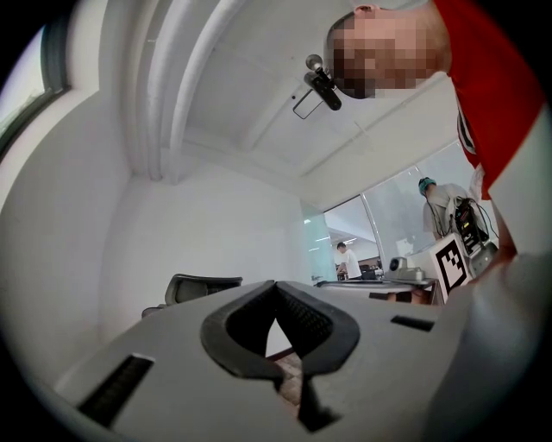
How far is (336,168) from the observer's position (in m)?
2.470

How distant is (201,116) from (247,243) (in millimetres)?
2202

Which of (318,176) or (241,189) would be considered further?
(318,176)

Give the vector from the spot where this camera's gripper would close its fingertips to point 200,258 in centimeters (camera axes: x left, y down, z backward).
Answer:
(79.9, 34.7, -111.7)

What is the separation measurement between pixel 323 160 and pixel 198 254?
110.87 inches

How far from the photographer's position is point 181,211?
1.262 metres

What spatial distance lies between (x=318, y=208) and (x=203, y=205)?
2.411 meters

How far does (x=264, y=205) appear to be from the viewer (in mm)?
2038

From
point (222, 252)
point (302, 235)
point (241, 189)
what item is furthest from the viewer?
point (302, 235)

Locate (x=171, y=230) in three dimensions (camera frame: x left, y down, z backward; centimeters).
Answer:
(108.1, 10.8, -113.1)

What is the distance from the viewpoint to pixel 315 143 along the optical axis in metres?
2.252

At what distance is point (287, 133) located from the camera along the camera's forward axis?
6.866 feet

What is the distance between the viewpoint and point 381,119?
5.300ft

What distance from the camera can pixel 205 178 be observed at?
159.0 centimetres

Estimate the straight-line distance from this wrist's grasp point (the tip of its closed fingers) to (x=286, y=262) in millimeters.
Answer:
1873

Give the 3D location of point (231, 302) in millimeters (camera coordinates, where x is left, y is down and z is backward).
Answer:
(28, 52, -72)

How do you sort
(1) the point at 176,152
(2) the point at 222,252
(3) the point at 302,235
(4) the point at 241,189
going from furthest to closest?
(3) the point at 302,235, (4) the point at 241,189, (2) the point at 222,252, (1) the point at 176,152

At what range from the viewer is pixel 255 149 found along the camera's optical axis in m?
2.360

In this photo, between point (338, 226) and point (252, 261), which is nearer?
point (252, 261)

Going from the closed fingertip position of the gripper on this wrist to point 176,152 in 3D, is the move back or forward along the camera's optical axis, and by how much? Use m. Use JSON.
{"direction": "forward", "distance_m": 0.819}

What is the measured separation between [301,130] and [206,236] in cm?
227.2

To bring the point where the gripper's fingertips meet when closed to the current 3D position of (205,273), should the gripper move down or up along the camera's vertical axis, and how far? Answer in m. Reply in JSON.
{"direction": "down", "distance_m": 0.495}

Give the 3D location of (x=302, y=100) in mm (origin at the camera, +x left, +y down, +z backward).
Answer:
(-317, -1449, -1226)

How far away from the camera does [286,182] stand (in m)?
2.636

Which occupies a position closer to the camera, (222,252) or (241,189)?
(222,252)

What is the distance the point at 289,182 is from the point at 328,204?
96.5cm

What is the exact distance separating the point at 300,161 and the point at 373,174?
147.3 centimetres
